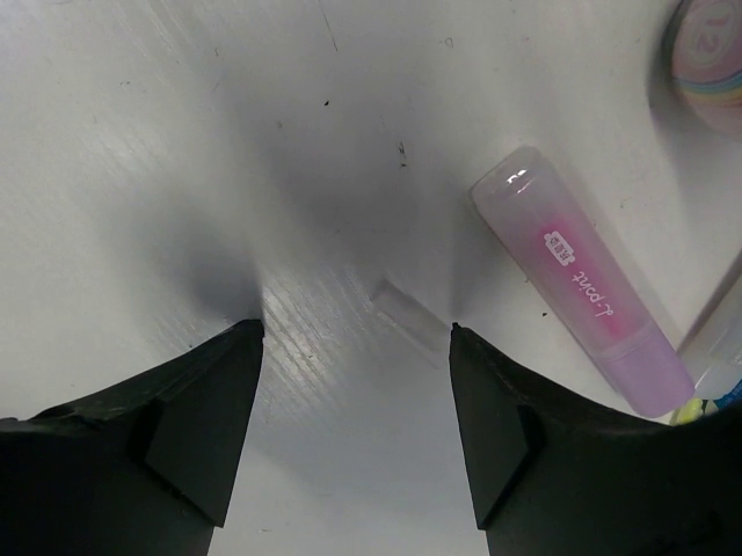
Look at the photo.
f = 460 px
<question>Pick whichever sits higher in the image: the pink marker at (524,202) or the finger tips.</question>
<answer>the pink marker at (524,202)</answer>
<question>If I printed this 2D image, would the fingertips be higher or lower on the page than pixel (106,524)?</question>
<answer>higher</answer>
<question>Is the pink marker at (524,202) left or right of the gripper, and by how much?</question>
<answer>right 4.9 cm</answer>
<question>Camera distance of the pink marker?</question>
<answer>approximately 12.7 cm</answer>
